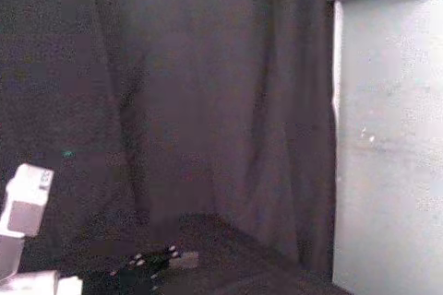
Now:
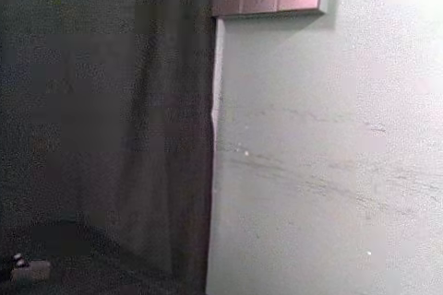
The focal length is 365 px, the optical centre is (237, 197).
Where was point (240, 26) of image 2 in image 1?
[360, 5]
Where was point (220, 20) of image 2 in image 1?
[337, 3]
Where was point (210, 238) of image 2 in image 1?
[336, 226]
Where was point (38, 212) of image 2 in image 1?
[178, 206]
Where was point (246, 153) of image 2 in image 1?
[372, 138]
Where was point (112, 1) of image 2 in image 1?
[232, 5]
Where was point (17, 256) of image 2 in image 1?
[172, 248]
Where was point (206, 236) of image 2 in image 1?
[331, 225]
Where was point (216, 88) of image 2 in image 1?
[336, 73]
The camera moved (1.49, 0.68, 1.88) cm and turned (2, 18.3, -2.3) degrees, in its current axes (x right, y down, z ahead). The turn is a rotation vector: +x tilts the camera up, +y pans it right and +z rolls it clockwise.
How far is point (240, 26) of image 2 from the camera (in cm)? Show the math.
Same point in image 1: (360, 5)
Lens distortion: small
Without the rotation = (360, 5) rotated by (-2, -18.3, 2.3) degrees = (245, 33)
Shift in y = 33 - 26 = 7 px, too small to triangulate
Depth by eye ≈ 81.8 cm
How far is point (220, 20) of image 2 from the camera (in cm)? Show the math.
Same point in image 1: (337, 3)
Lens distortion: small
Without the rotation = (337, 3) rotated by (-2, -18.3, 2.3) degrees = (224, 28)
Shift in y = 28 - 20 = 8 px, too small to triangulate
Depth by eye ≈ 83.9 cm
